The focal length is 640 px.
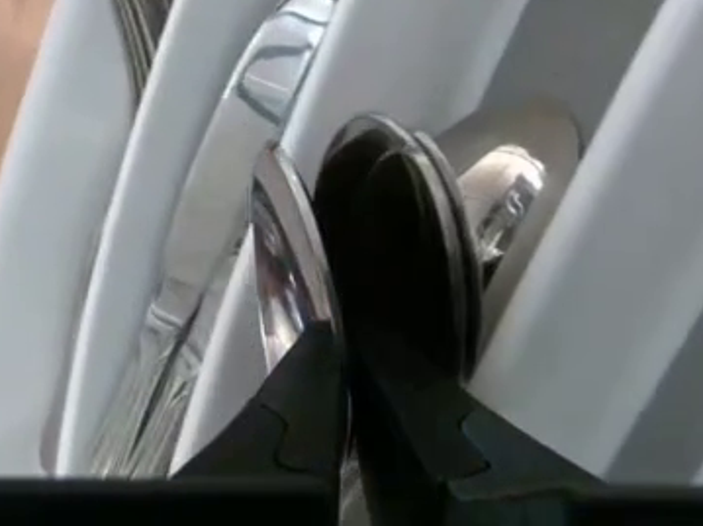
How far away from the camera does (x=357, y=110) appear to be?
132 mm

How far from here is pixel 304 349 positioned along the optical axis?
91mm

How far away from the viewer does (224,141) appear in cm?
16.9

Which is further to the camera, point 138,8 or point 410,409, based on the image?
point 138,8

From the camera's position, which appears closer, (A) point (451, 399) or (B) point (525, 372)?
(A) point (451, 399)

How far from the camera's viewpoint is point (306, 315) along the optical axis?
0.358 ft

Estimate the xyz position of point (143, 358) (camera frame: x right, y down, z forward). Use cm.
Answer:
(-6.3, 2.9, 18.8)

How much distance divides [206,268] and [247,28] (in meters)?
0.067

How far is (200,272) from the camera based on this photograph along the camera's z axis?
0.579 feet

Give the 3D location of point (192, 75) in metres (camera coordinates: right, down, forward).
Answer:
(-0.043, -0.051, 0.168)

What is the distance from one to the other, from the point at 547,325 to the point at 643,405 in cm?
3.9

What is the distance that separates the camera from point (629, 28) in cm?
13.0

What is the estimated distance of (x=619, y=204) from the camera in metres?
0.094

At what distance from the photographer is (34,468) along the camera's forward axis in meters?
0.235

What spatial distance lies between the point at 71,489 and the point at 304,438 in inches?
1.34

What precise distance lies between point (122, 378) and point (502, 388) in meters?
0.134

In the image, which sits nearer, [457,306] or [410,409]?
[410,409]
